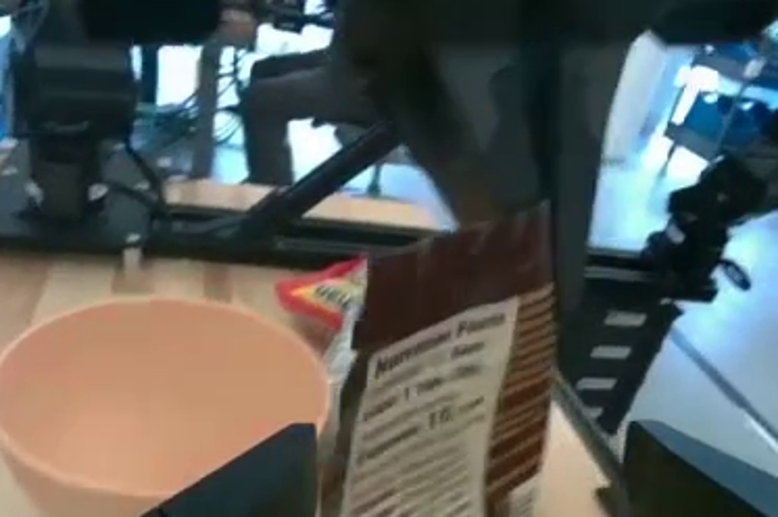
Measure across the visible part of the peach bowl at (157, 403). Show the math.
Real size ≈ 14.6 cm
Edges: (7, 460), (277, 324)
Size in the image = √((277 − 7)² + (460 − 324)²) = 302 px
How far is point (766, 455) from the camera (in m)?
2.09
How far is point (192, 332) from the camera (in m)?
0.37
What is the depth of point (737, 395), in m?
2.36
